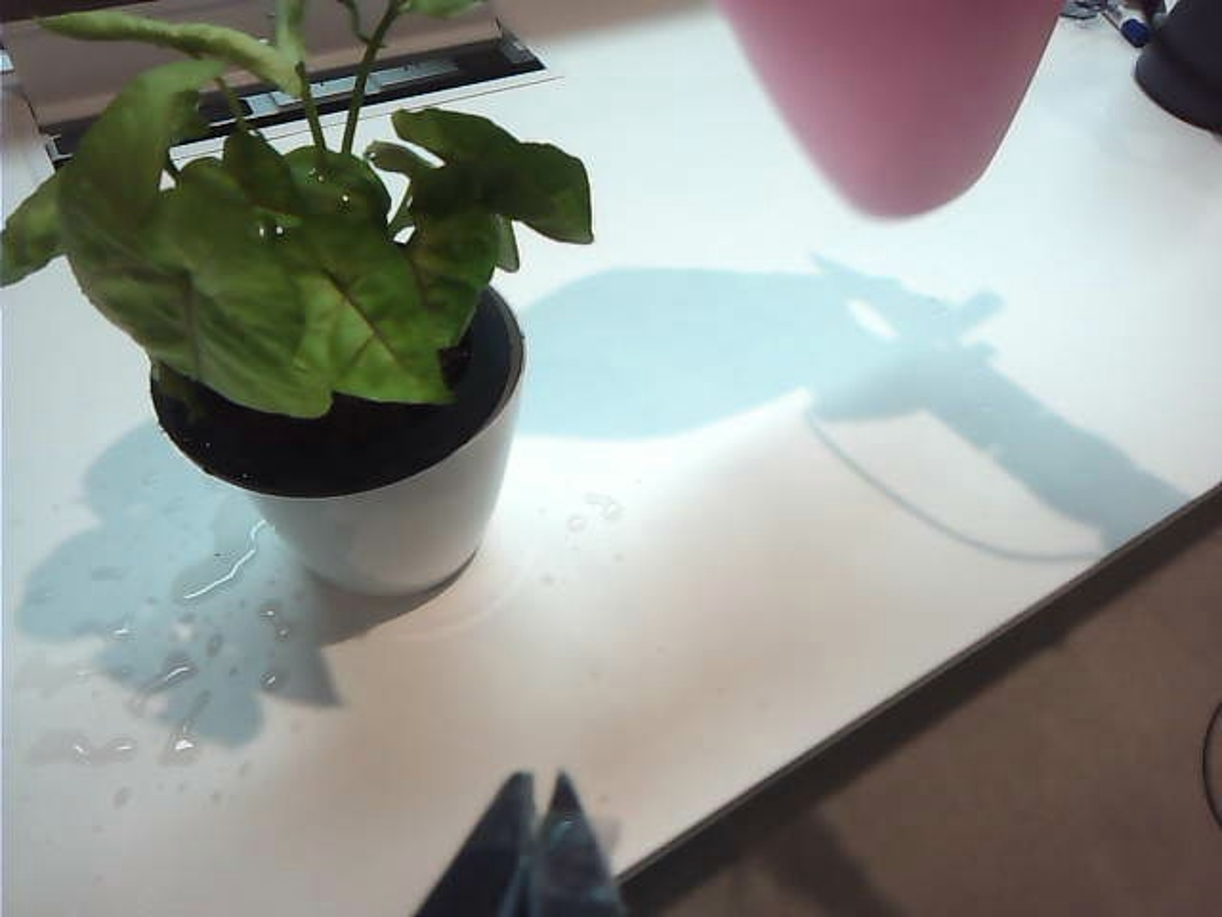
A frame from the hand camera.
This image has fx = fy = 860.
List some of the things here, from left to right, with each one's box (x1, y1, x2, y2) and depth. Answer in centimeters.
potted green plant: [0, 0, 592, 594], 23.8 cm
black round object: [151, 288, 523, 497], 31.3 cm

